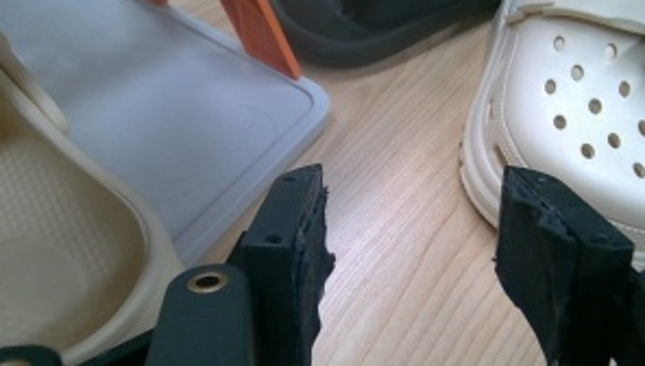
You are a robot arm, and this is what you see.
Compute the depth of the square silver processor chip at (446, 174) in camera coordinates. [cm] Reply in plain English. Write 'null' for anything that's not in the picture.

null

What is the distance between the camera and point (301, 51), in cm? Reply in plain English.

It's about 30.9 centimetres away.

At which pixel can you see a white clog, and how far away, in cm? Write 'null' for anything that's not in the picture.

(587, 110), 22.7 centimetres

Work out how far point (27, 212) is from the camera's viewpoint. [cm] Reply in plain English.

Its depth is about 18.3 centimetres.

